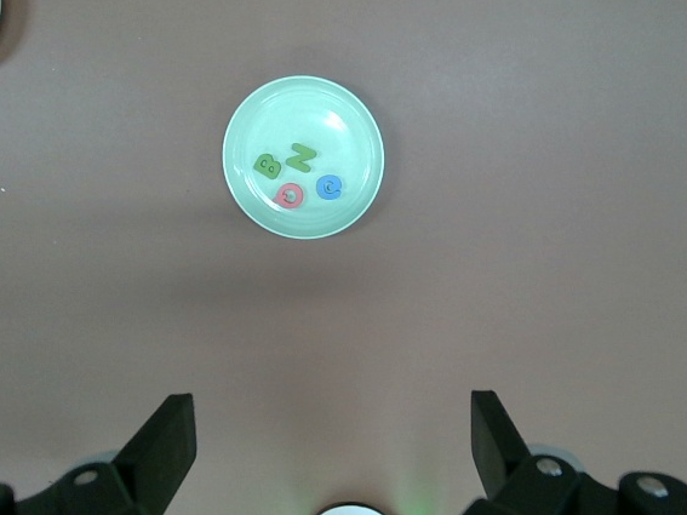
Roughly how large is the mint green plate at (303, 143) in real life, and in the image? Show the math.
Real size: about 19.7 cm
Opposite edges: (303, 76), (303, 238)
Size in the image = 238 - 76 = 162 px
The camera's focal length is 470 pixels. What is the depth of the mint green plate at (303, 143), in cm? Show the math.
Distance from the camera = focal length * real size / size in the image = 470 * 19.7 / 162 = 57.2 cm
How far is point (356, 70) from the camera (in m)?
0.57
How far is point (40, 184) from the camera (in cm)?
61.5
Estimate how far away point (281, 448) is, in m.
0.68
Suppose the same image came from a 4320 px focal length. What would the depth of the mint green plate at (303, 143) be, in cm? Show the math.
Distance from the camera = focal length * real size / size in the image = 4320 * 19.7 / 162 = 525.3 cm
